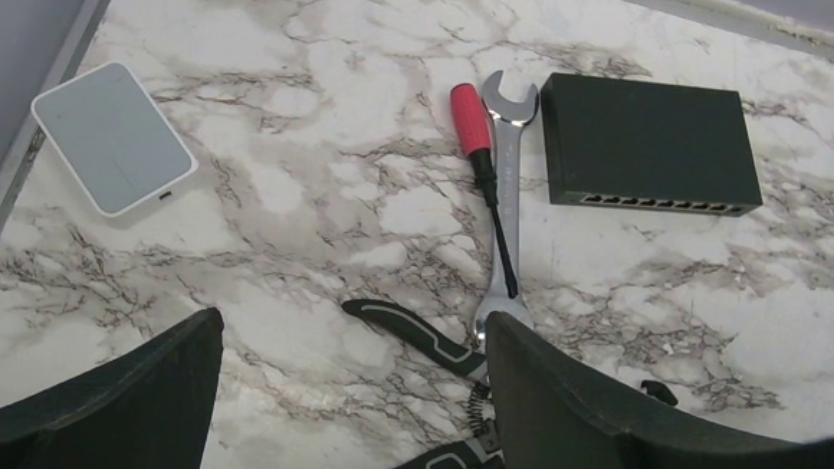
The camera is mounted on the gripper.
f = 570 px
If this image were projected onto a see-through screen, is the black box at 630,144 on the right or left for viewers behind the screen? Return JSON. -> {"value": "left"}
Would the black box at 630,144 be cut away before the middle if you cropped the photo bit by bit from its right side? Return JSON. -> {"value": "yes"}
